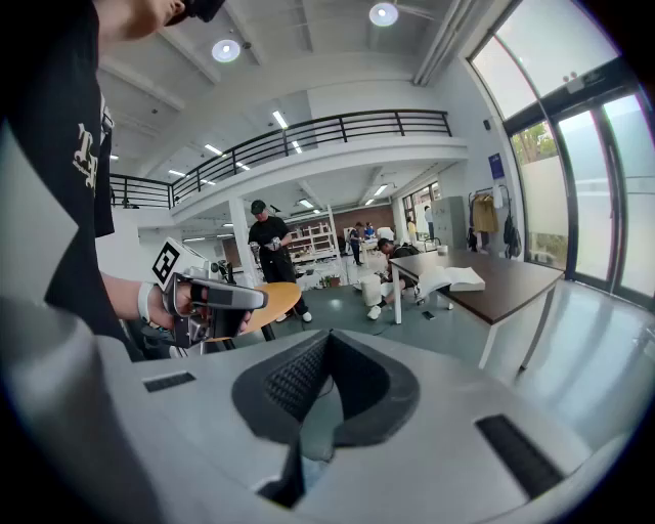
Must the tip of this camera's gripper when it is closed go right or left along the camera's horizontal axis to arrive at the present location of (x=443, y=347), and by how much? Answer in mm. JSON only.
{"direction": "right", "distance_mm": 1054}

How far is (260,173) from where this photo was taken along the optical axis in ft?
9.58

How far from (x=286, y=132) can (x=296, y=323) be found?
4.05 metres

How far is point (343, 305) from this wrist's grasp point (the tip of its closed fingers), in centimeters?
246.5

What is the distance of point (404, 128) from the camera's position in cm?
272.0

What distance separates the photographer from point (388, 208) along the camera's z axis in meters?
5.94

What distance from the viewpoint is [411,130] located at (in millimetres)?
2684

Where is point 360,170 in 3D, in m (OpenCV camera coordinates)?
(0.824, -2.347, 3.772)

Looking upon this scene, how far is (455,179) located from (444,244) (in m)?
1.76

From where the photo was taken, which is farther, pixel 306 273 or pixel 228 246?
pixel 228 246

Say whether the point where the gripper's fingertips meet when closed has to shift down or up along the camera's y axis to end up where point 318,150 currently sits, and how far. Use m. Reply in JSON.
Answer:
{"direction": "up", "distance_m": 2.201}

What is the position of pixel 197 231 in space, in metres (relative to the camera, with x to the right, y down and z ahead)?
(-5.338, -1.061, 5.056)

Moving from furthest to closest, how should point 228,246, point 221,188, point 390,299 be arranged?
point 228,246 → point 221,188 → point 390,299

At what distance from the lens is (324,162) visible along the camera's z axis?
2837 millimetres

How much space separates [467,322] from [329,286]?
281.5cm

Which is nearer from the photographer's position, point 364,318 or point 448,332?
point 448,332

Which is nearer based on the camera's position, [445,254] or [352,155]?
[445,254]

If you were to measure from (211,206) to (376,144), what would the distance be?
13.451ft

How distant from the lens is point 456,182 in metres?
3.11

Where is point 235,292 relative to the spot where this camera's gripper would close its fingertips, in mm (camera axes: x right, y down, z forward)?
(-132, -2, 100)

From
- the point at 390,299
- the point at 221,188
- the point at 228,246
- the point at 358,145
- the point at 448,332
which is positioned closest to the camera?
the point at 448,332

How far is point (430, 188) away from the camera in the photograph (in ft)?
15.69

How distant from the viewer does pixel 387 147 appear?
2.66 m

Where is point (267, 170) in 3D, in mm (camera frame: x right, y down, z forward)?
(-1318, -1861, 2894)

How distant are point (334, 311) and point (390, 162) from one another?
10.108 ft

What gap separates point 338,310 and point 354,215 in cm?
467.5

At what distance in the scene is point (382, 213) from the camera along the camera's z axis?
600.1cm
